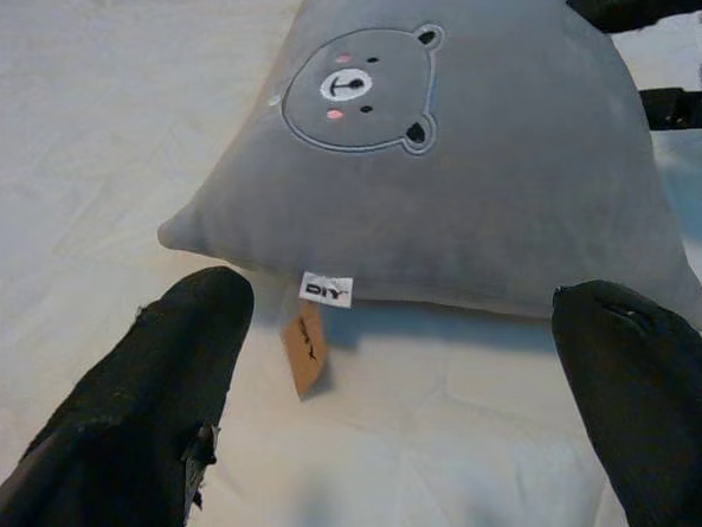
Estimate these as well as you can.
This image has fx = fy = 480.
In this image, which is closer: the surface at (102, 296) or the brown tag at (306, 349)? the brown tag at (306, 349)
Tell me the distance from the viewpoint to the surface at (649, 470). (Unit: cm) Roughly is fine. around 7 centimetres
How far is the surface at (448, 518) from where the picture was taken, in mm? around 252 millimetres
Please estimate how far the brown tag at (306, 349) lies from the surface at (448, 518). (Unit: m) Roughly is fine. around 0.12 metres
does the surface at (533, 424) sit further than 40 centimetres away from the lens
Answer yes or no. no
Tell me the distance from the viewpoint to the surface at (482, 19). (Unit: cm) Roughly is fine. around 26 centimetres
